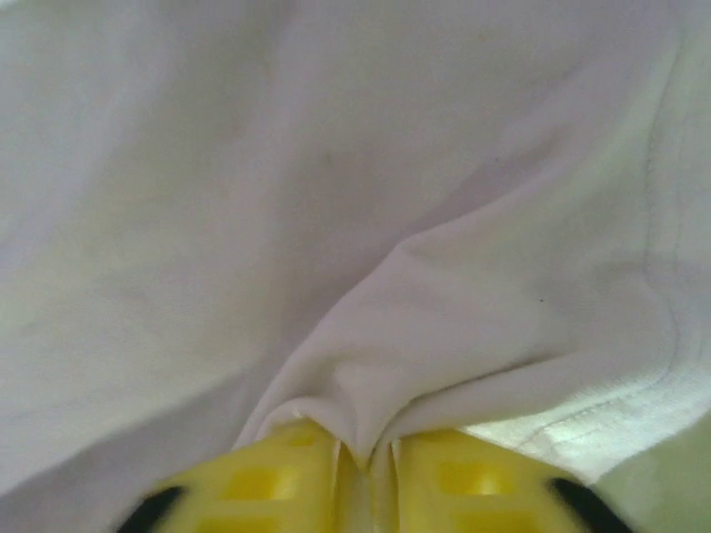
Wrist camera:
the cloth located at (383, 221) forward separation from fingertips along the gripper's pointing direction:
21 millimeters
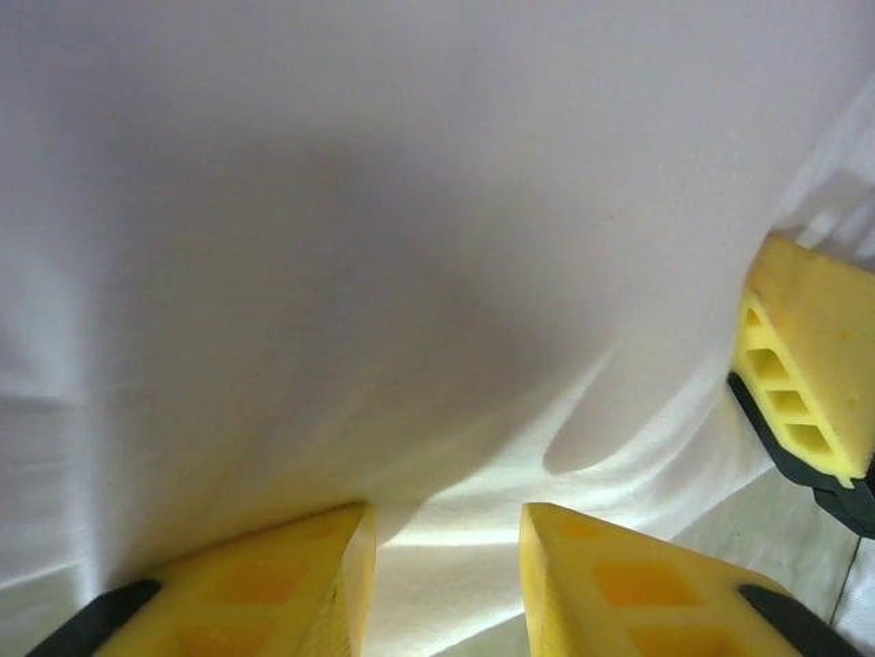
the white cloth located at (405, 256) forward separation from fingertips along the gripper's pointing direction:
9 millimeters
